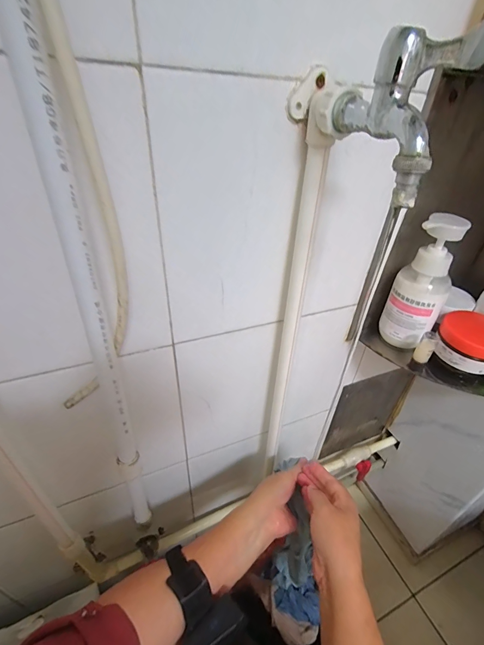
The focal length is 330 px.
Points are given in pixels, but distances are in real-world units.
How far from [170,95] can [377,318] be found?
0.41 m

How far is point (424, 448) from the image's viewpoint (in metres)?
0.74

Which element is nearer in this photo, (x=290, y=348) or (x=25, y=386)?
(x=25, y=386)

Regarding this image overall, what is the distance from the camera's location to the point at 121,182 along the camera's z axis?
0.995 ft

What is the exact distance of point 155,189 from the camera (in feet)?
1.03

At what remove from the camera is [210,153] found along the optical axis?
31.2cm

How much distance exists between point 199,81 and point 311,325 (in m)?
0.32

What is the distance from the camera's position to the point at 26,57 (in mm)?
205

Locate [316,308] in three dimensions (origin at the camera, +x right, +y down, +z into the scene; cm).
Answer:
(10.8, -1.7, 47.6)

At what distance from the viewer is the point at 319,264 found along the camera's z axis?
433mm

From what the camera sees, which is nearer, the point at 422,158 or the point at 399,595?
the point at 422,158

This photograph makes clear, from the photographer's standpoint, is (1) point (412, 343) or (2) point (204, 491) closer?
(1) point (412, 343)

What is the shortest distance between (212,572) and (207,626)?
0.05 meters

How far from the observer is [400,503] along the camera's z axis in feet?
2.76

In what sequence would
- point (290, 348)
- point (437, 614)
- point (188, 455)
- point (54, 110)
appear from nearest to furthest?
point (54, 110) → point (290, 348) → point (188, 455) → point (437, 614)

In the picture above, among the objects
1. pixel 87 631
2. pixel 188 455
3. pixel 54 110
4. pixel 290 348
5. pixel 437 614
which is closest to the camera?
pixel 54 110

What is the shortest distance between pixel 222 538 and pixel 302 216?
0.38 meters

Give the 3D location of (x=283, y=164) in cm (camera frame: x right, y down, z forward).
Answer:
(4.2, -14.9, 34.1)

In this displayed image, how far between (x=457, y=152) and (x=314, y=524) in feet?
1.56

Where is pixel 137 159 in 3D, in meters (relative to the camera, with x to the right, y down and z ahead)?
(-0.083, -0.130, 0.297)

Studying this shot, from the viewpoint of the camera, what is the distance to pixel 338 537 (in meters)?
0.33

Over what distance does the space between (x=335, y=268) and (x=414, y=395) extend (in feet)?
1.52

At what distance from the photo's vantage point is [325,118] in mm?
288
